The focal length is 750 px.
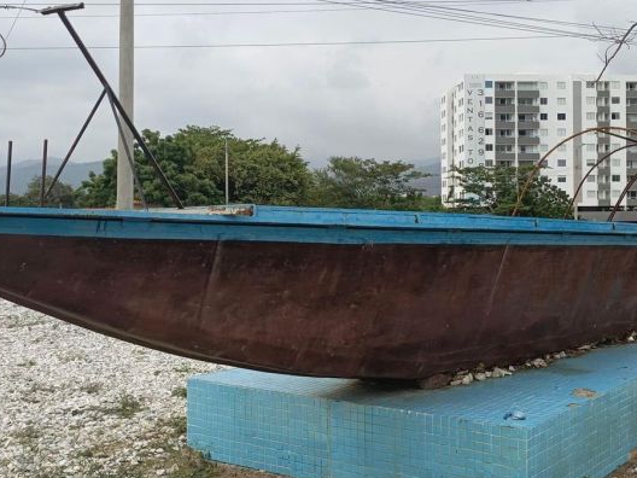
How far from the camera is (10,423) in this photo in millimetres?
6389

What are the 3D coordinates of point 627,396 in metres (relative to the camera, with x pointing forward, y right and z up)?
(4.75, 1.98, -1.01)

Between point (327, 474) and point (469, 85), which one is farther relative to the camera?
point (469, 85)

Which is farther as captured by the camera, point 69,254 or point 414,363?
point 414,363

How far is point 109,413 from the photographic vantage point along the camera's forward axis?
660 centimetres

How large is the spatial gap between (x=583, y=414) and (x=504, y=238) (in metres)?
1.11

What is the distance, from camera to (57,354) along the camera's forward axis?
9459 mm

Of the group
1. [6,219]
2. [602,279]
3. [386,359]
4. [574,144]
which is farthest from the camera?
[574,144]

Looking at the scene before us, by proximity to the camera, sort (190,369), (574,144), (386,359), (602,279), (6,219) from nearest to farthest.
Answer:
1. (6,219)
2. (386,359)
3. (602,279)
4. (190,369)
5. (574,144)

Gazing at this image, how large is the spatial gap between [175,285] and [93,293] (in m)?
0.36

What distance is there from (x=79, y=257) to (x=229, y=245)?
66 centimetres

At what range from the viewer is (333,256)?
3770 mm

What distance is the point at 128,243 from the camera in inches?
134

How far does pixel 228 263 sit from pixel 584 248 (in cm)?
280

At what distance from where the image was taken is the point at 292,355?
3937 millimetres

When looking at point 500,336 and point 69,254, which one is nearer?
point 69,254

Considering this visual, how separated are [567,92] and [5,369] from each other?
187 ft

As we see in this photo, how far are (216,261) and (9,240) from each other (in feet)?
2.92

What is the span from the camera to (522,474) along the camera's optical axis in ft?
12.3

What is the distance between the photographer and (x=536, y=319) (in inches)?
201

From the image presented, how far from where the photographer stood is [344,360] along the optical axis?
4.12 metres

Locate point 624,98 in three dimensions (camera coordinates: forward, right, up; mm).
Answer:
(58156, 24242, 11132)

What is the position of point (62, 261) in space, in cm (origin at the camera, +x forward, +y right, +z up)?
(336, -111, -10)
